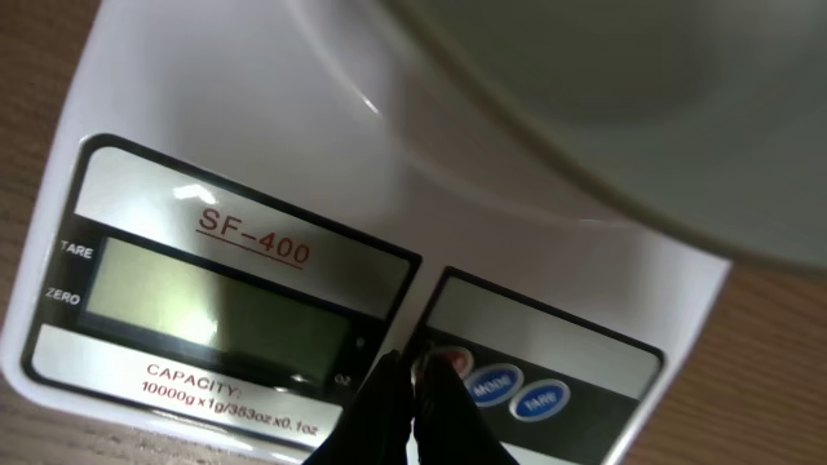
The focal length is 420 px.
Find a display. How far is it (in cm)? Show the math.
Position in the image: (157, 292)
Edges: (97, 274), (338, 349)
Apparent size = √((338 − 97)² + (349 − 274)²) = 252 px
True size ≈ 5.1 cm
Distance = focal length × true size / apparent size = 420 × 5.1 / 252 = 8.5 cm
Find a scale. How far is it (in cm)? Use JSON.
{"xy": [282, 231], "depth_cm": 8.5}
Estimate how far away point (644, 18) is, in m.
0.100
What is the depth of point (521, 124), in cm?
9.2
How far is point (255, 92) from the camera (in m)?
0.079
